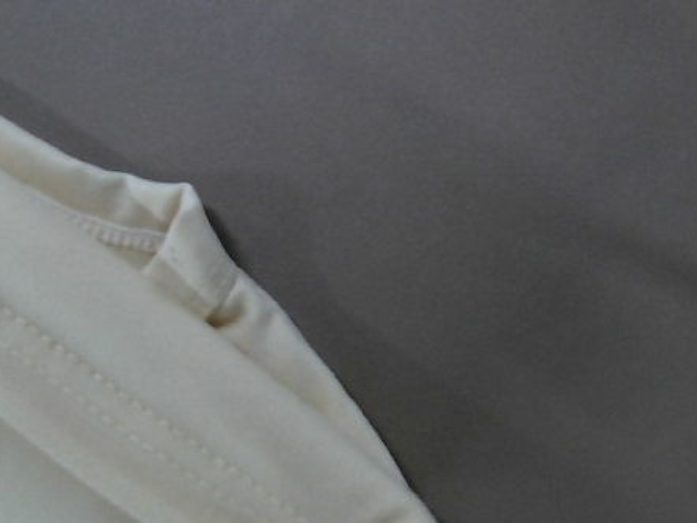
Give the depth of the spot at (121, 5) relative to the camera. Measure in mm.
about 163 mm

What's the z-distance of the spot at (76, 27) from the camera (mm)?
about 164 mm

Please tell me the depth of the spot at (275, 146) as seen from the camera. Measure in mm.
about 159 mm

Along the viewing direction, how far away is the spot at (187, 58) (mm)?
about 161 mm

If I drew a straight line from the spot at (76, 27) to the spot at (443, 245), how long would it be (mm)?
about 97 mm

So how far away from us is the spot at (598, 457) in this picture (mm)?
about 153 mm

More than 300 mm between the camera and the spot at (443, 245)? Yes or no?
no

